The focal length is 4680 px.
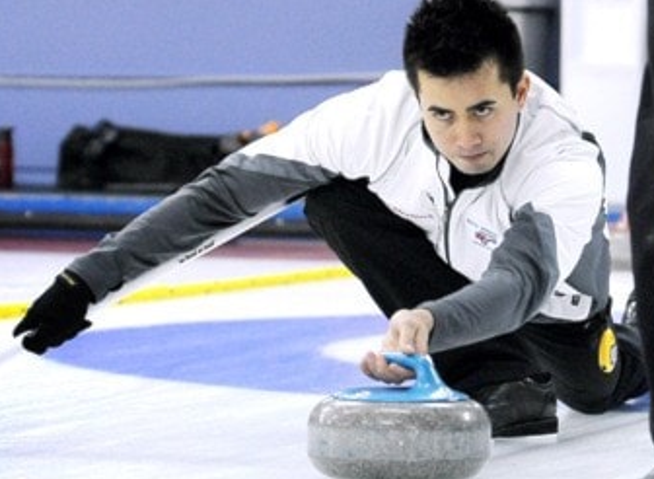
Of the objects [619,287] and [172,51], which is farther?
[172,51]

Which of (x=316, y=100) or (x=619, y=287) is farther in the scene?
(x=316, y=100)

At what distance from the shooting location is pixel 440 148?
7.70 meters

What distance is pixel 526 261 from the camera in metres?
7.23

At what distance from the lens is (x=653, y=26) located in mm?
6389

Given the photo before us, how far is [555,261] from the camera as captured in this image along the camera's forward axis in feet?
24.0

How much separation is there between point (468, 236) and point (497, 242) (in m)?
0.05

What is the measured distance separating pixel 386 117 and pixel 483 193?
0.84ft

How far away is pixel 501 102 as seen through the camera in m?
7.60

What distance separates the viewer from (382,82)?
8.34 m

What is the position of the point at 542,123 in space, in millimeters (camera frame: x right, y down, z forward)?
(365, -197, 7947)

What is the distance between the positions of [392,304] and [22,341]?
1.12 meters

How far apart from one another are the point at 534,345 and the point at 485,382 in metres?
0.24

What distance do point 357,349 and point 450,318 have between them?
3.96m

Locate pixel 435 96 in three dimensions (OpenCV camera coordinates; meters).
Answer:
(0.17, -0.23, 7.54)

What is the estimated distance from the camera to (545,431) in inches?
322

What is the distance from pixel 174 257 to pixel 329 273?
7406mm

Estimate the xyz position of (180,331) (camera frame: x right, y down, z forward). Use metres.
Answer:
(-0.36, 0.23, 11.45)

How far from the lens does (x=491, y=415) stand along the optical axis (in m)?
8.00

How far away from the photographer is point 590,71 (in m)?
17.5

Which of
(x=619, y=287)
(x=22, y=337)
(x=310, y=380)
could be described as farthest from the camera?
(x=619, y=287)

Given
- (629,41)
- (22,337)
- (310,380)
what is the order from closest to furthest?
(22,337)
(310,380)
(629,41)

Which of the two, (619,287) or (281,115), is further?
(281,115)
